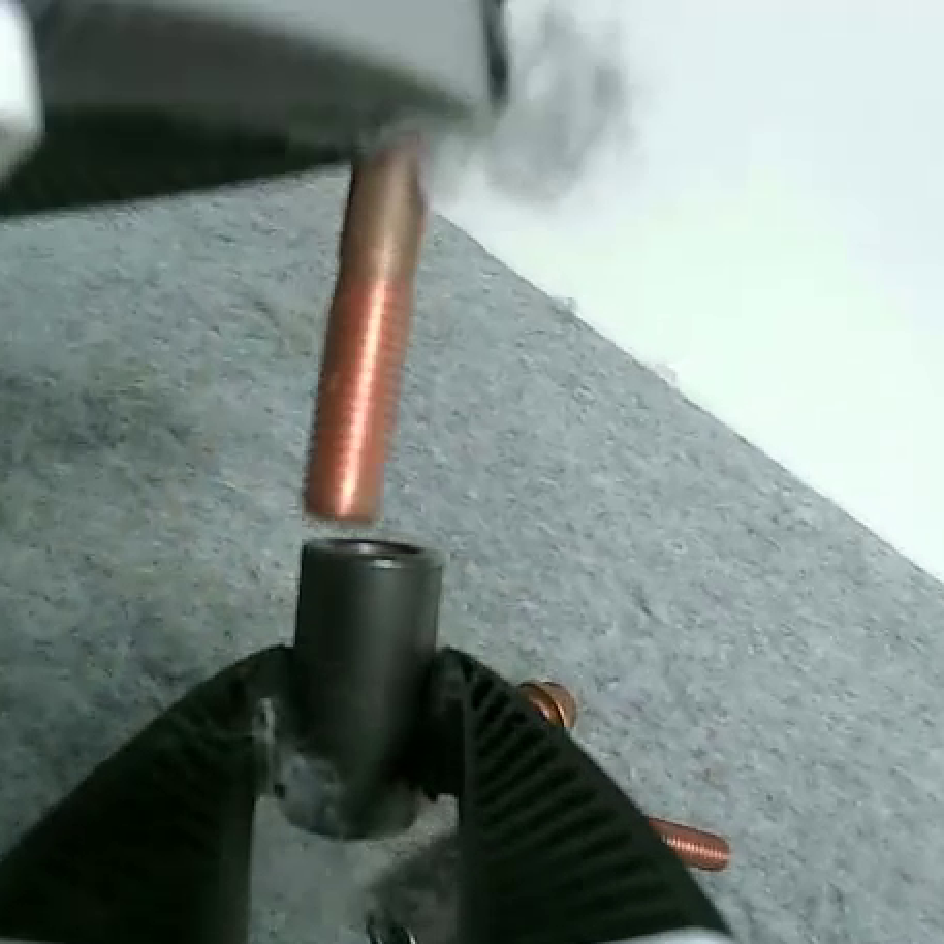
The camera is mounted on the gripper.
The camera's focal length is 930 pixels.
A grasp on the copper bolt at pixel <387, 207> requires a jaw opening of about 10 mm.
